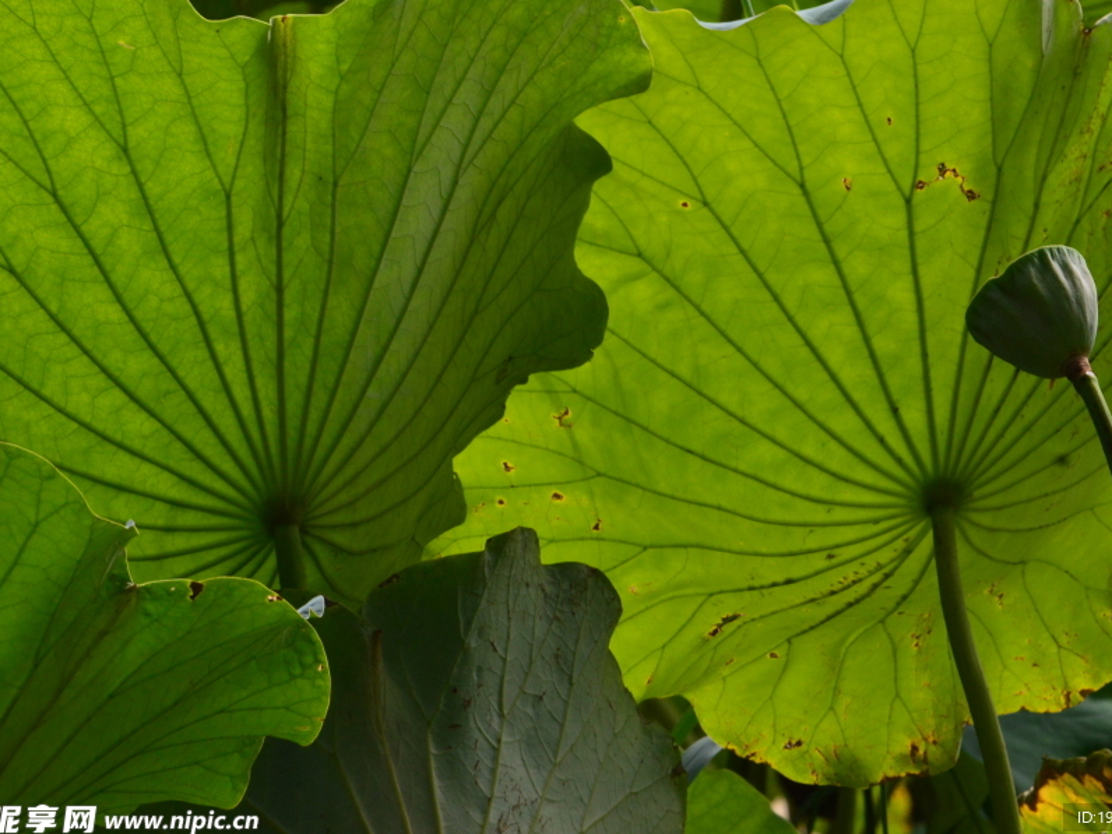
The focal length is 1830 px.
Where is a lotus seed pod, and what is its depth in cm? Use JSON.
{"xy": [1038, 312], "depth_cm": 95.9}
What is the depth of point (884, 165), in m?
1.147
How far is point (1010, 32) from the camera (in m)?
1.120
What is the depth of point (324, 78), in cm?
107.6
